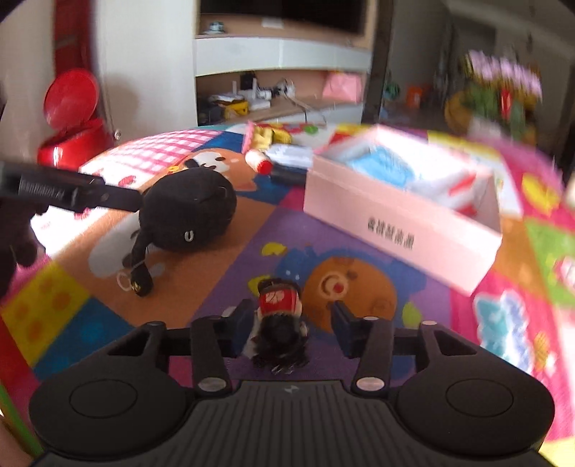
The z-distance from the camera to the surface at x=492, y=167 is 441 millimeters.
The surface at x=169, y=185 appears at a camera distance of 209 millimeters.
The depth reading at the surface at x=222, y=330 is 92 millimeters.
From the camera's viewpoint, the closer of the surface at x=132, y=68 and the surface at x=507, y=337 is the surface at x=507, y=337.
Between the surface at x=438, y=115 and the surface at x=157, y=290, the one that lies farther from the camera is the surface at x=438, y=115.
